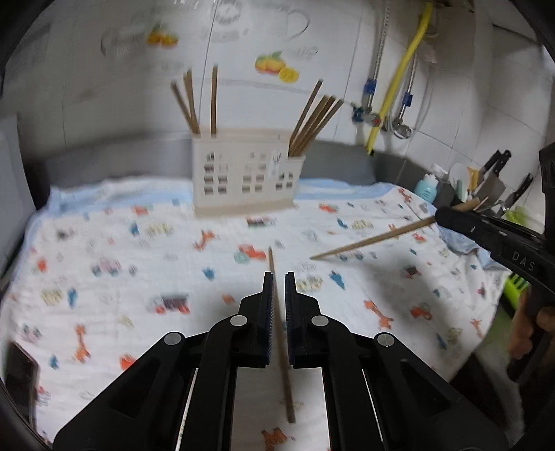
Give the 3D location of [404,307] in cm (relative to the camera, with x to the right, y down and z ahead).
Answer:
(18.5, 12.3, 26.2)

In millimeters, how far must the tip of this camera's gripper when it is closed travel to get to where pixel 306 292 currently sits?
149

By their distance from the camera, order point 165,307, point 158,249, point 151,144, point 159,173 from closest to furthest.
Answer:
point 165,307 < point 158,249 < point 151,144 < point 159,173

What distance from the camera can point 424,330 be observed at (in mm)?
229

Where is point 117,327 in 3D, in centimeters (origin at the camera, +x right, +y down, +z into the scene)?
(-18.1, 11.5, 16.6)

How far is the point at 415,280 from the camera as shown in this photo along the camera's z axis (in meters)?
0.310

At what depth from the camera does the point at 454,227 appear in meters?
0.137

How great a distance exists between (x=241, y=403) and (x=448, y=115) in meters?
0.791

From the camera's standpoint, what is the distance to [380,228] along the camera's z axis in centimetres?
42.3

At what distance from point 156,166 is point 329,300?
1.302 ft

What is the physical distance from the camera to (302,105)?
17.00 inches

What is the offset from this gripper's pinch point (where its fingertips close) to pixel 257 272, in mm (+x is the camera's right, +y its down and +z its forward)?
(-29, 29, 150)

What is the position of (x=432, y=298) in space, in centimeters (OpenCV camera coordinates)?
(25.8, 12.6, 27.8)

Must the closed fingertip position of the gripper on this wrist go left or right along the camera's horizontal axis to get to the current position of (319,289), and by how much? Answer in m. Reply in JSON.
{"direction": "right", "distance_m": 0.053}

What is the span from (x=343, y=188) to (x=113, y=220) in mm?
542

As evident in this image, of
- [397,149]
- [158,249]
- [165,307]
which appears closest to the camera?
[165,307]

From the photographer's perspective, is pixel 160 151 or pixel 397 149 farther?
pixel 397 149

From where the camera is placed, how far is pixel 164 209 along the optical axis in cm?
34.7

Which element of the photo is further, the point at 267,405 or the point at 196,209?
the point at 196,209

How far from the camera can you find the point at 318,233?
372 millimetres

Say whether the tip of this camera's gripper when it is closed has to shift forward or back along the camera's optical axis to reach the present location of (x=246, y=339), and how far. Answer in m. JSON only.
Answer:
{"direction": "back", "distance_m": 0.057}

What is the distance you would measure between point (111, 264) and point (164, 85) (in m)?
0.332

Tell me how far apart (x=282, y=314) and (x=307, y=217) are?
218 millimetres

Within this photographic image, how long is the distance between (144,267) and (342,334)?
269 mm

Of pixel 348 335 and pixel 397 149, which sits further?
pixel 397 149

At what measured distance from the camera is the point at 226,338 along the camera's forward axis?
6.8 centimetres

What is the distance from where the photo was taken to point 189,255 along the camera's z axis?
27.8 cm
